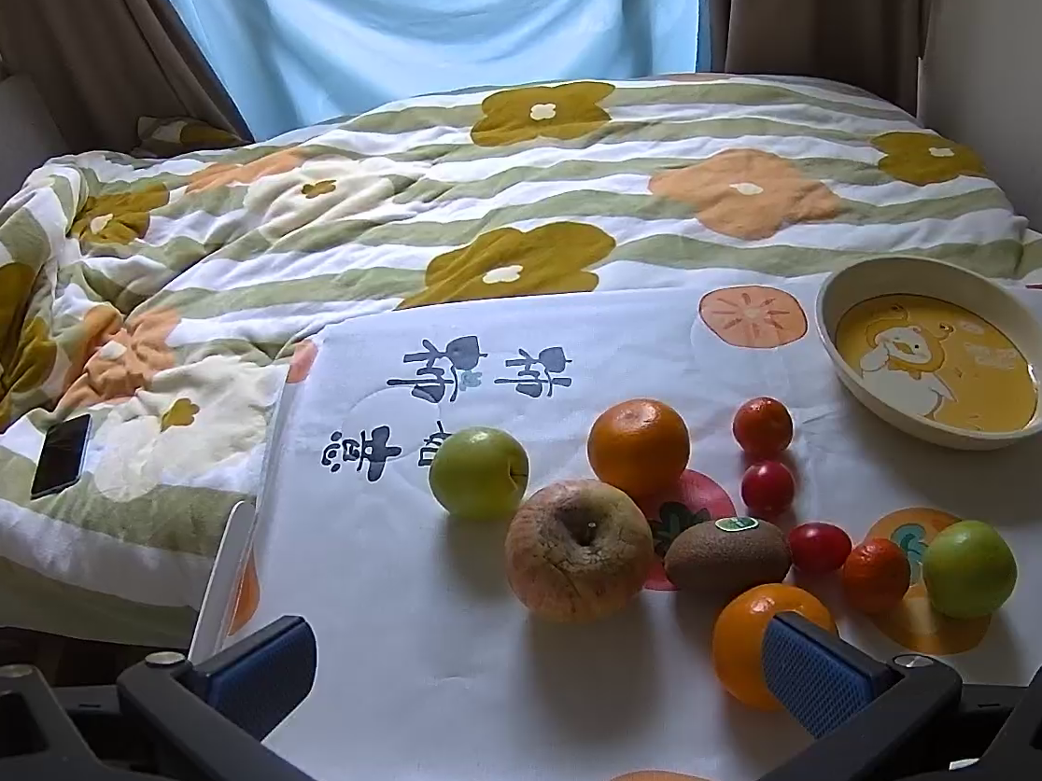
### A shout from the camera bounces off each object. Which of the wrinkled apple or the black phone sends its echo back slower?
The black phone.

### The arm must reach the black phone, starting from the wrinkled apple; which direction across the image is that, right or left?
Left.

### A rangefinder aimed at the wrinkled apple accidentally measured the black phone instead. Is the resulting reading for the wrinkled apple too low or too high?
Too high.

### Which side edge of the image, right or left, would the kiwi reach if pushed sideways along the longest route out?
Left.

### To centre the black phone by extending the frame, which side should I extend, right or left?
Left.

